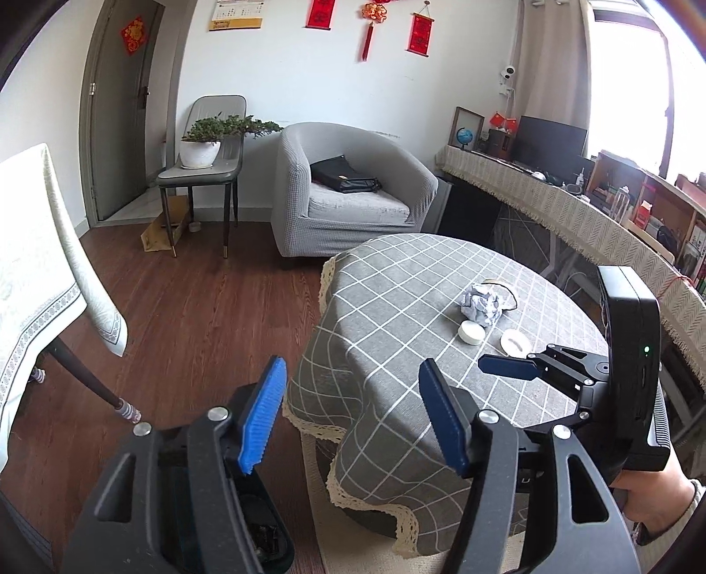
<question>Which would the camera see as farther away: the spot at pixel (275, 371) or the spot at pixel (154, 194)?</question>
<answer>the spot at pixel (154, 194)</answer>
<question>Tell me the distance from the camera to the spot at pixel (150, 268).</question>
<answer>roughly 108.3 centimetres</answer>
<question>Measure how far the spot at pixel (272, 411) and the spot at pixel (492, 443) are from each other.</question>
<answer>roughly 8.1 centimetres</answer>
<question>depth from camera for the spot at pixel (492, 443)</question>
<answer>roughly 6.2 centimetres</answer>
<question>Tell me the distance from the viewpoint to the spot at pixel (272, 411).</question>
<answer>roughly 9.8 centimetres</answer>
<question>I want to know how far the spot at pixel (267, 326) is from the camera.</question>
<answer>roughly 95.1 centimetres</answer>
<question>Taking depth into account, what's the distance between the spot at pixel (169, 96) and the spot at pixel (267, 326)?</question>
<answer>roughly 151.9 centimetres</answer>
